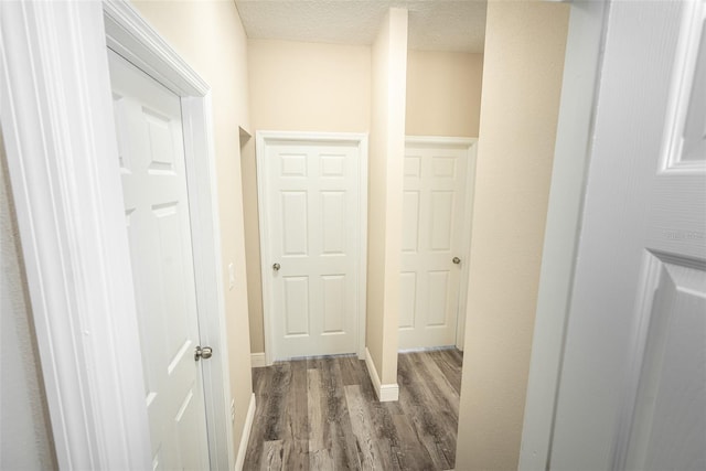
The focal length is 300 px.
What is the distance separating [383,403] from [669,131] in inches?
91.4

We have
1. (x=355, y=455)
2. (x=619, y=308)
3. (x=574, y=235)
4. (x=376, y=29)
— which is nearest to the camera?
(x=619, y=308)

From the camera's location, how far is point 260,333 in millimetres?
2670

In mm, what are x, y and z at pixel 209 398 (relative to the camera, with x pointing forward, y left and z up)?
(1376, 668, -758)

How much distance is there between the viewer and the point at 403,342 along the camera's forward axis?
2949mm

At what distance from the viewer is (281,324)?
9.00ft

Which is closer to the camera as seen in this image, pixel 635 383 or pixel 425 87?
pixel 635 383

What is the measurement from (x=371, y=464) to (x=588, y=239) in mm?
1818

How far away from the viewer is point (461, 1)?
183 cm

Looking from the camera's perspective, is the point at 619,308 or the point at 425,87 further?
the point at 425,87

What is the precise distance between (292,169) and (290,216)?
1.34 feet

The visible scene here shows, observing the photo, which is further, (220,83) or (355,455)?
(355,455)

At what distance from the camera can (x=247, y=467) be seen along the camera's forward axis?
5.63 feet

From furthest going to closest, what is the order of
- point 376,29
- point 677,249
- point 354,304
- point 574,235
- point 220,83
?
point 354,304 → point 376,29 → point 220,83 → point 574,235 → point 677,249

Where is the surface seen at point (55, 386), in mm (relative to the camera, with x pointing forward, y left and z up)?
(446, 447, -227)

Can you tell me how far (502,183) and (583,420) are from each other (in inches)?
26.8

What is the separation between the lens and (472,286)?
118 cm

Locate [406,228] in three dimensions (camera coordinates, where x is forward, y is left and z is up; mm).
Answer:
(2777, -501, 62)

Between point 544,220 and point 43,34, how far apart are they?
41.5 inches

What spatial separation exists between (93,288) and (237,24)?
2.08m

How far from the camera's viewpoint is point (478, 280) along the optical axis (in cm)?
114

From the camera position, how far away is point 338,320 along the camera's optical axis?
2.80 m

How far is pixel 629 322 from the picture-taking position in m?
0.46
